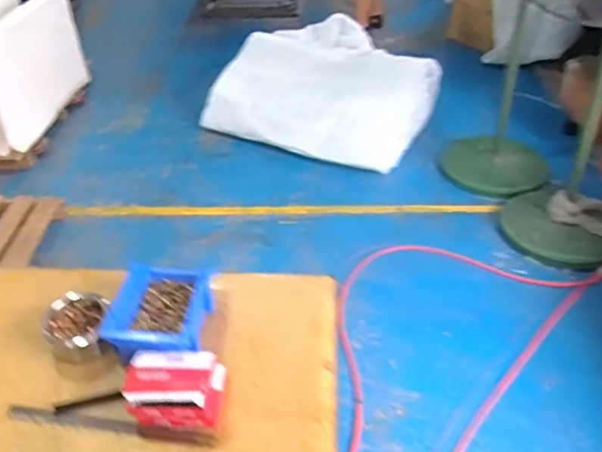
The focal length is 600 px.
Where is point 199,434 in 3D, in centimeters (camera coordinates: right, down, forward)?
(-13.0, 26.6, 75.9)

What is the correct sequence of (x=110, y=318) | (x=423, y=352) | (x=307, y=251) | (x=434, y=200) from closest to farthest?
1. (x=110, y=318)
2. (x=423, y=352)
3. (x=307, y=251)
4. (x=434, y=200)

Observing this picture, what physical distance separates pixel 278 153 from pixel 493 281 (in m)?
1.155

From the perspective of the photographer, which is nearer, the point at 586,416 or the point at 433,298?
the point at 586,416

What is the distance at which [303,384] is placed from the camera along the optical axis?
0.827 meters

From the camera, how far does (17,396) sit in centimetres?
80.7

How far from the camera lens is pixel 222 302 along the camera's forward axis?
93.4 centimetres

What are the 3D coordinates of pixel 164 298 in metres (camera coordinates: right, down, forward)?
(-0.212, 0.112, 0.915)

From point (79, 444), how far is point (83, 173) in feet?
6.777

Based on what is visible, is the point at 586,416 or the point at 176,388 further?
the point at 586,416

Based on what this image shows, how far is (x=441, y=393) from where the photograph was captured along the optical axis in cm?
183.4

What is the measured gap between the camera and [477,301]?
6.827 ft

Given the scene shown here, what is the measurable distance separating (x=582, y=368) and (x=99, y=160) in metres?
2.157

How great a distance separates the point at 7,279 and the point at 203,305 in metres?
0.353

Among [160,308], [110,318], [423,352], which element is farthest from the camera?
[423,352]

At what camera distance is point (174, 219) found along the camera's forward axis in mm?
2442

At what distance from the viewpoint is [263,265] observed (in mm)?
2358

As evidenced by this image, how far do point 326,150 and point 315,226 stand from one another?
0.450m

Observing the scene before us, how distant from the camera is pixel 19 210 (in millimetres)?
2395

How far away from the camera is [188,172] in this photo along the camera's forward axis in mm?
2727

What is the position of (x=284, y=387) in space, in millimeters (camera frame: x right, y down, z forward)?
(-24, 220, 824)

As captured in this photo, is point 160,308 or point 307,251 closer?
point 160,308

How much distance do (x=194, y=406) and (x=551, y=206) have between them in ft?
6.302
